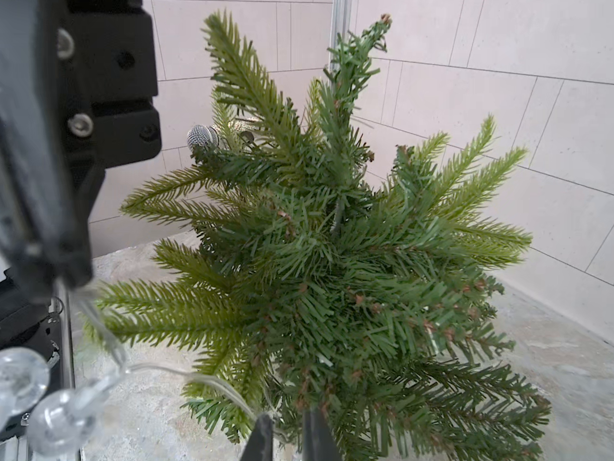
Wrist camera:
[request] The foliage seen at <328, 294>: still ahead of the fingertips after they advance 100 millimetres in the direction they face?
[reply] no
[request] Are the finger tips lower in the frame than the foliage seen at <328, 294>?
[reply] yes
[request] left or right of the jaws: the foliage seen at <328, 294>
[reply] right
